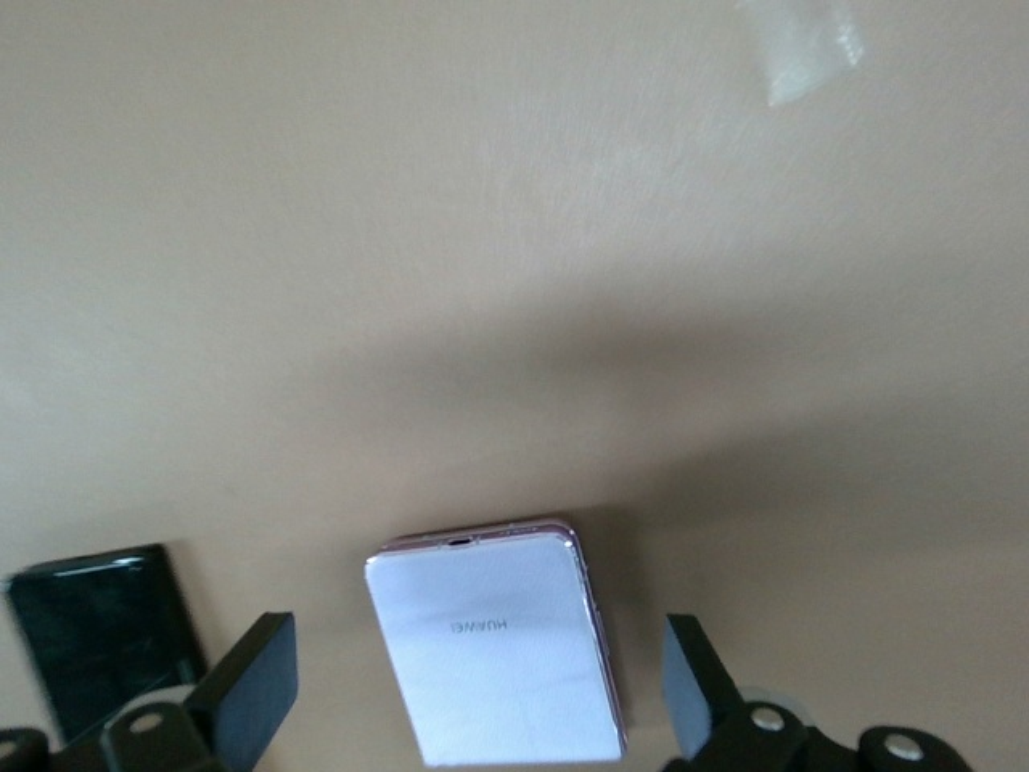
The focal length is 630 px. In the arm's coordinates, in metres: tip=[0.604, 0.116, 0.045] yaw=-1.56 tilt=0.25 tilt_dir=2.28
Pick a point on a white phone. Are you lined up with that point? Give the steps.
White phone: pixel (487, 611)
Spot straight below the gripper: (509, 558)
Offset right in the image ≈ -0.007 m
Offset up in the image ≈ -0.020 m
Image right, in the arm's axes = (cos(yaw), sin(yaw)) = (cos(-1.56), sin(-1.56)) = (0.011, -1.000)
Image up, in the arm's axes = (-sin(yaw), cos(yaw)) = (1.000, 0.011)
Move = offset right × image right + offset up × image up = -0.007 × (0.011, -1.000) + (-0.020) × (1.000, 0.011) = (-0.020, 0.007) m
Target = tip + move = (0.604, 0.116) + (-0.020, 0.007) = (0.584, 0.123) m
Distance to move = √((-0.020)² + 0.007²) = 0.021 m
Lined up (within 0.02 m)? 0.021 ≥ 0.02, so no
